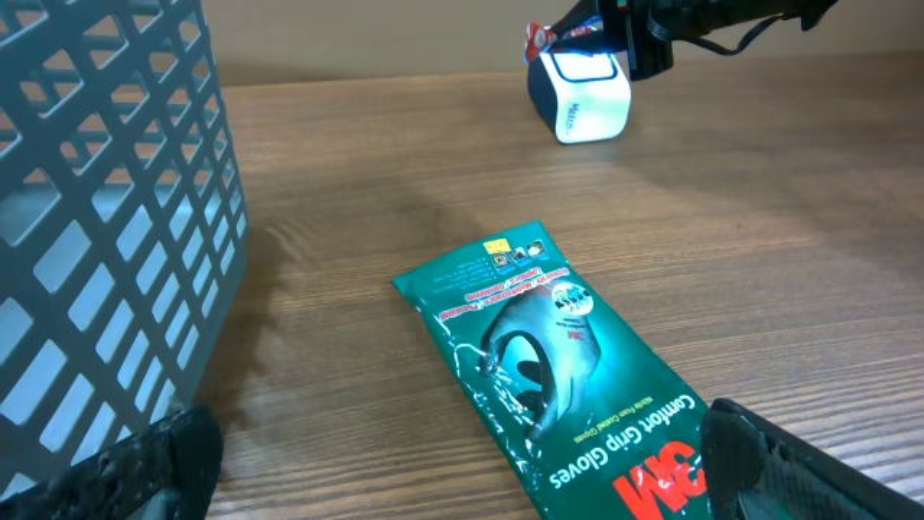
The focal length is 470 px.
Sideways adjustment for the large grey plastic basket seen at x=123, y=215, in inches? From here, 5.6 in to the left.
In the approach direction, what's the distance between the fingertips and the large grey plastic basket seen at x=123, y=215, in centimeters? About 11.1 cm.
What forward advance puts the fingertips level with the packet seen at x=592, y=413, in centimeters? Roughly 14.5 cm.
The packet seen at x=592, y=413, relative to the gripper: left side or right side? Right for the packet seen at x=592, y=413.
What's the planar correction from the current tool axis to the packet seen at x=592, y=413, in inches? The gripper should go 3.1 in to the right and 5.4 in down.
